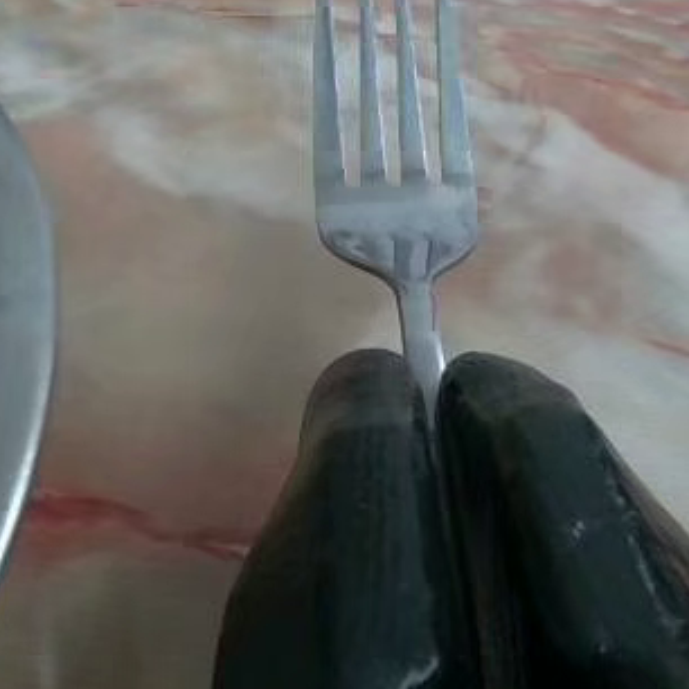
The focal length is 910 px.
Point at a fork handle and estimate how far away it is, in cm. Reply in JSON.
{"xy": [415, 296], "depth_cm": 12.5}
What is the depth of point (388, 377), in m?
0.096
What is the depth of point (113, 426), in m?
0.129
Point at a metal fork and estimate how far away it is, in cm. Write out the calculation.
Location: (410, 228)
Opposite edges: (315, 199), (475, 192)
Size in the image = √((475 − 315)² + (199 − 192)²) = 160 px
Actual size ≈ 2.4 cm
Distance = focal length × actual size ÷ size in the image = 910 × 2.4 ÷ 160 = 13.7 cm
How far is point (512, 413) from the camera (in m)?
0.076
